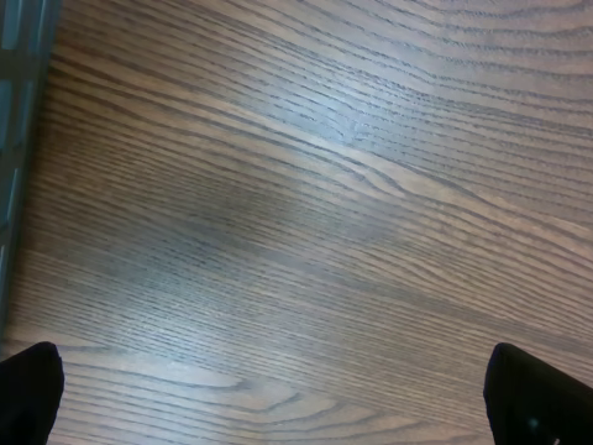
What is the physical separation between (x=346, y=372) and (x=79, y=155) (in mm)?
215

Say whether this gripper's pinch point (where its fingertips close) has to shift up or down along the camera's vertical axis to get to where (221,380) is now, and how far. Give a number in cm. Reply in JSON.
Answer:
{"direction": "down", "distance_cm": 7.0}

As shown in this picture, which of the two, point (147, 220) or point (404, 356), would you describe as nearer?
point (147, 220)

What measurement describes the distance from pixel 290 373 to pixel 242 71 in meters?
0.192

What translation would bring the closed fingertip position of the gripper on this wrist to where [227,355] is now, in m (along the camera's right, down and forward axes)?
(-0.037, 0.052, 0.162)

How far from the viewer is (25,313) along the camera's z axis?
0.751 ft

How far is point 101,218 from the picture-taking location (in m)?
0.220

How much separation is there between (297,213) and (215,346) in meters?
0.101

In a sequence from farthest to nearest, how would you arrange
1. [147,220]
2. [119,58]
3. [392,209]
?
[392,209] → [147,220] → [119,58]

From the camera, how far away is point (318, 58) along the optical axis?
0.215 meters

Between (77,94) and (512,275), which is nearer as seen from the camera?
(77,94)

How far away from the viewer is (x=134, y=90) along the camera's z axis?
0.671 feet

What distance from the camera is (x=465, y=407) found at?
0.298 m

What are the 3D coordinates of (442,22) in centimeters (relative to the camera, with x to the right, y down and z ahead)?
(7.8, -10.7, 22.0)

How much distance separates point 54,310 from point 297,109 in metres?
0.186

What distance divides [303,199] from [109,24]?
137 mm

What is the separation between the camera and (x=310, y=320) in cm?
25.9

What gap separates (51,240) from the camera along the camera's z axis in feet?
0.719

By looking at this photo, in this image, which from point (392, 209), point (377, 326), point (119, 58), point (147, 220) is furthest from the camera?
point (377, 326)

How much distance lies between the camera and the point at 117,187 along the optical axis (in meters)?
0.217

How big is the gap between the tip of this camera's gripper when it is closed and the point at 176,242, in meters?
0.151

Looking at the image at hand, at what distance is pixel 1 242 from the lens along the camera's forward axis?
18.0cm

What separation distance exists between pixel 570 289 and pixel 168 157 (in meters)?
0.275

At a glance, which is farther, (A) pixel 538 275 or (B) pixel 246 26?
(A) pixel 538 275

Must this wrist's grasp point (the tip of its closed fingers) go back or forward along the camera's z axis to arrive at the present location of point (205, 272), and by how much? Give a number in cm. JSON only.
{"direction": "forward", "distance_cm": 14.4}

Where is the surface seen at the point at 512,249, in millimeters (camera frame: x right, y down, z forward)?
(137, 17, 266)

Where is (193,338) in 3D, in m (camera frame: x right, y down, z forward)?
(-0.066, 0.073, 0.250)
